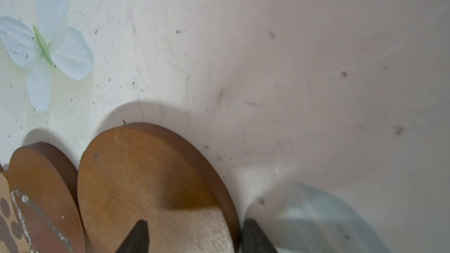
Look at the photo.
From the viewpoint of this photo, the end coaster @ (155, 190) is 10.5 centimetres away.
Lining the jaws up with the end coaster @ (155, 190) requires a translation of 1.9 centimetres to the left and 0.8 centimetres up.
